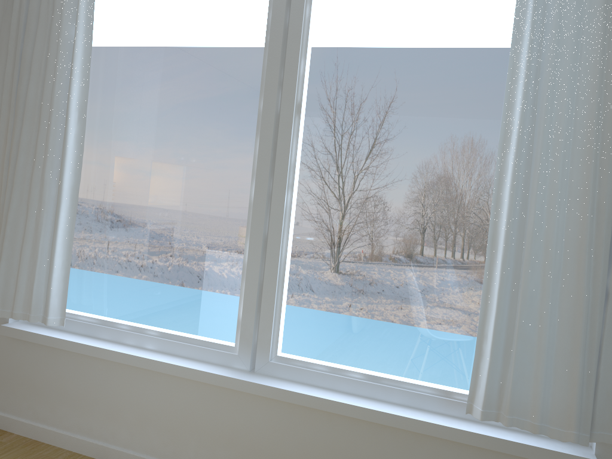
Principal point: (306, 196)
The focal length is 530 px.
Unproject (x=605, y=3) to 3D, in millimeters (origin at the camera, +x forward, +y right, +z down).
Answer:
(1833, 1037, -666)

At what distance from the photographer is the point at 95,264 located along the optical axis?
2.70 m

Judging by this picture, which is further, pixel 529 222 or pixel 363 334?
pixel 363 334

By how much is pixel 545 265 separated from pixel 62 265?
7.07 feet

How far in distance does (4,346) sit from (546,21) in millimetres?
2951

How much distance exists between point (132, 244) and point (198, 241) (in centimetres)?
37

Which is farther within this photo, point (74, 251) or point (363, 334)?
point (74, 251)

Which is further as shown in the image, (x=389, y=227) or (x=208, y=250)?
(x=208, y=250)

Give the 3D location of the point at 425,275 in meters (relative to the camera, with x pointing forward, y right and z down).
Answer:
(2.17, 0.49, 0.33)

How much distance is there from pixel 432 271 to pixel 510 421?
60cm

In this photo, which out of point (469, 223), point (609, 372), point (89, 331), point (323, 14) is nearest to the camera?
point (609, 372)

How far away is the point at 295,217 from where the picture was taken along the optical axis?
2.36 meters

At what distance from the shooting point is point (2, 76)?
8.95ft

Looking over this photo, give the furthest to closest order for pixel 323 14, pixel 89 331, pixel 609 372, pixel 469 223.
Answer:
pixel 89 331 > pixel 323 14 > pixel 469 223 > pixel 609 372

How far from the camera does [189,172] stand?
8.34 feet

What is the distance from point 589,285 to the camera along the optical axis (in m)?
1.80

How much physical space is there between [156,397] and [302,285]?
0.87 metres

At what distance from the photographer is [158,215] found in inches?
102

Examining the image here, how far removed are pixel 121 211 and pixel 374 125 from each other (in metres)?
1.34

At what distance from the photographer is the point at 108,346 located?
2536 millimetres

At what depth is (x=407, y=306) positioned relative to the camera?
2.19 metres

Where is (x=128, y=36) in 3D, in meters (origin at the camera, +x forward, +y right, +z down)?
(2.68, -0.90, -0.81)

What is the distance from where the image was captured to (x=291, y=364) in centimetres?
233
